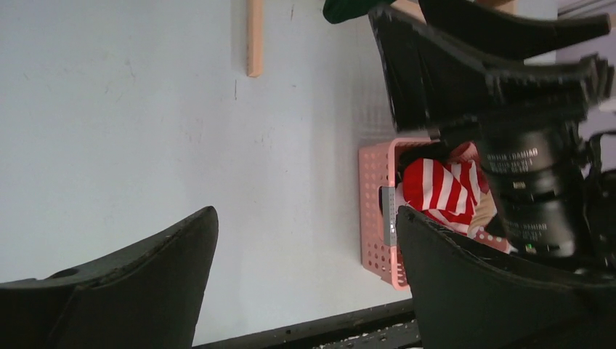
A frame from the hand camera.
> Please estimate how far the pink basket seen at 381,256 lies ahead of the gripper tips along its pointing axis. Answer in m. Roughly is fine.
0.11
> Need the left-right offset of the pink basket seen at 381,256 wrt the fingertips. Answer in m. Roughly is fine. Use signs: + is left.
-0.11
